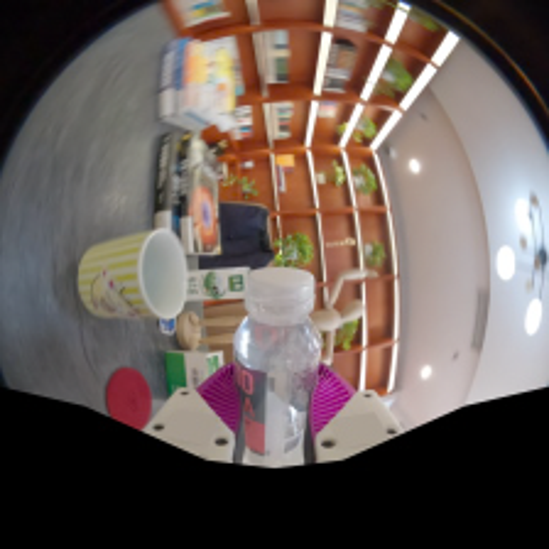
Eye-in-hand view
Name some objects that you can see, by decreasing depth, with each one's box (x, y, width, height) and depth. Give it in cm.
1. wooden bookshelf: [162, 0, 284, 395], 232.3 cm
2. green potted plant: [223, 174, 34, 27], 227.3 cm
3. green potted plant: [365, 243, 20, 24], 223.1 cm
4. green potted plant: [272, 233, 42, 34], 220.5 cm
5. green potted plant: [333, 159, 13, 27], 219.9 cm
6. green potted plant: [353, 164, 24, 32], 214.6 cm
7. green potted plant: [336, 118, 41, 24], 172.4 cm
8. black chair: [199, 203, 75, 67], 95.4 cm
9. green and white box: [186, 267, 64, 34], 35.1 cm
10. green and white box: [164, 350, 59, 45], 26.8 cm
11. red round coaster: [105, 368, 47, 61], 16.8 cm
12. yellow striped paper cup: [78, 228, 108, 91], 12.6 cm

